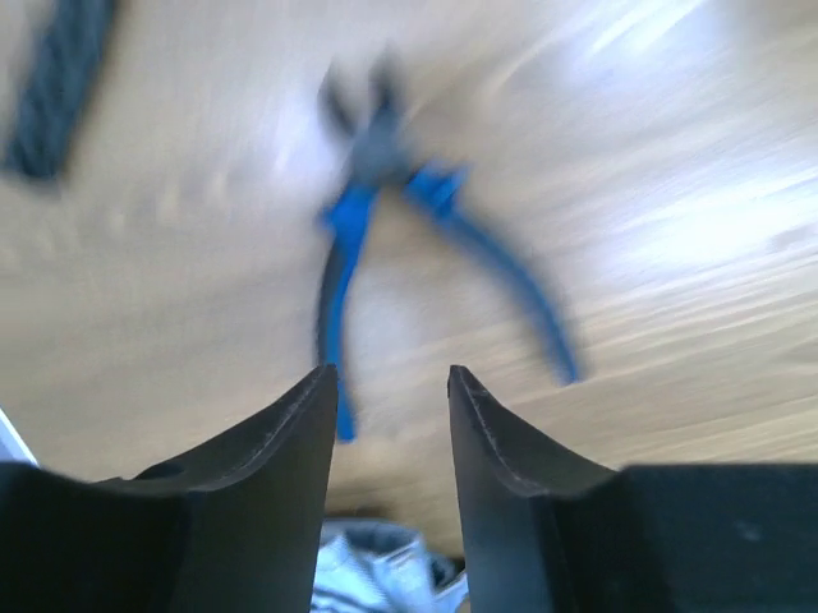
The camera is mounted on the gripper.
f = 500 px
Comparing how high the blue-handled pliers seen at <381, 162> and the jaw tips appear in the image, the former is higher.
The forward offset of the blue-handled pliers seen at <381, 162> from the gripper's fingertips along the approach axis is 9.0 centimeters.
